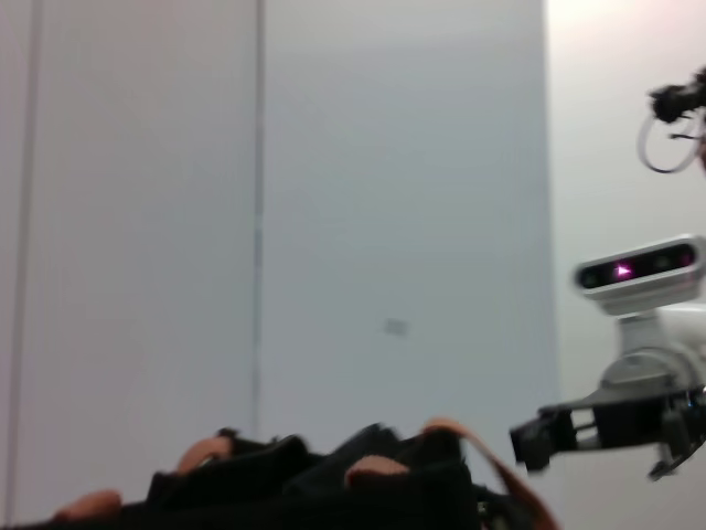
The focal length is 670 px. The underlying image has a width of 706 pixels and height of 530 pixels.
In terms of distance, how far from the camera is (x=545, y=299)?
843 millimetres

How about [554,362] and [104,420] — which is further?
[554,362]

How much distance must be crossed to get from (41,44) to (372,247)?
0.47 meters

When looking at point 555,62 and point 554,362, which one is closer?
point 554,362

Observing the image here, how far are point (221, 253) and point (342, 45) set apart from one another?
1.117 feet

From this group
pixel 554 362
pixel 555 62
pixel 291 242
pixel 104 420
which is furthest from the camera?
pixel 555 62

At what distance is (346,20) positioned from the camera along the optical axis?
0.94 m

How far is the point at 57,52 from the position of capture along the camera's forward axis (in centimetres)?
61.9

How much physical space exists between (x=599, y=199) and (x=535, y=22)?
481mm

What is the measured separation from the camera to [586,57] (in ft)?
3.95

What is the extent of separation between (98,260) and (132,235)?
56 millimetres

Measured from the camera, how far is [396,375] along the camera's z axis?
34.87 inches

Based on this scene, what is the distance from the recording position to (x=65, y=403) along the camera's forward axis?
0.62m

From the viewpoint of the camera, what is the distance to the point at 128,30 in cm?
70.8

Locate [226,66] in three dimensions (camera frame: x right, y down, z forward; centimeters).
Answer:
(-15.6, -26.4, 88.5)

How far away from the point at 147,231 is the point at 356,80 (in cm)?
38.0

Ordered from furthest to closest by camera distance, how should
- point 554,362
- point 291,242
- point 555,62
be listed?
point 555,62
point 291,242
point 554,362

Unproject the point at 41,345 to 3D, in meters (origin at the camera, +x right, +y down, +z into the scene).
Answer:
(-0.266, 0.067, 0.593)

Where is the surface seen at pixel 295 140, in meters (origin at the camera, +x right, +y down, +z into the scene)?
(-0.072, -0.180, 0.953)

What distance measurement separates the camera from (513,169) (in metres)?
0.87

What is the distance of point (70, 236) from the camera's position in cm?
62.6

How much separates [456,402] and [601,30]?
74.7cm

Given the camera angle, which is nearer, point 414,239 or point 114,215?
point 114,215
